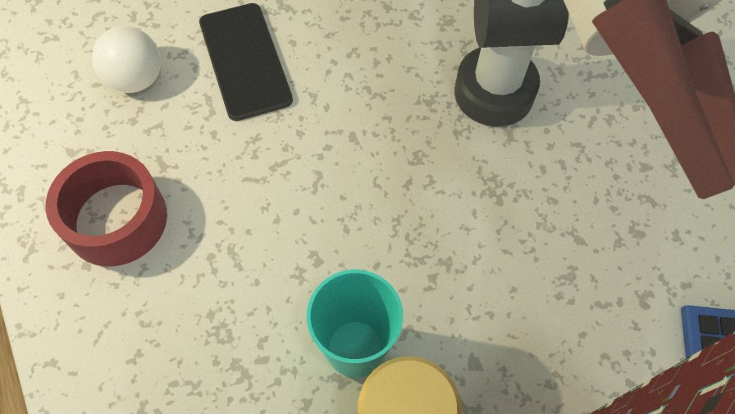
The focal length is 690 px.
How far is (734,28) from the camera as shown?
0.783 meters

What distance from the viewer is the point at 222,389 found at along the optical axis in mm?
599

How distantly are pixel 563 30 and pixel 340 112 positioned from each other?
23.9cm

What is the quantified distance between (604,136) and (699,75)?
0.390 metres

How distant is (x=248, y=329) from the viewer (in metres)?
0.622

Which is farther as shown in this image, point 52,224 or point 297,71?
point 297,71

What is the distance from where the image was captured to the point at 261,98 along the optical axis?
722 millimetres

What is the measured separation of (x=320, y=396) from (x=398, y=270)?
0.135 meters

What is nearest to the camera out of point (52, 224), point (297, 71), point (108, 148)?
point (52, 224)

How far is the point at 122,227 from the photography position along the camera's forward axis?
0.612 metres

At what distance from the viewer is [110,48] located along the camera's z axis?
2.223 ft

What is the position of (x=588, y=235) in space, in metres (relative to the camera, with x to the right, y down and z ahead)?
(0.213, 0.027, 0.668)

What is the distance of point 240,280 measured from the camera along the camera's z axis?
2.108 feet

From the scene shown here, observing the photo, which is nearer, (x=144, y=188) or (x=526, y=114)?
(x=144, y=188)

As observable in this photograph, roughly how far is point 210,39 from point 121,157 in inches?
7.31

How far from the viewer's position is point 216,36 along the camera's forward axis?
29.79 inches

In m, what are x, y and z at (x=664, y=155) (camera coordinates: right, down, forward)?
(0.303, -0.052, 0.708)
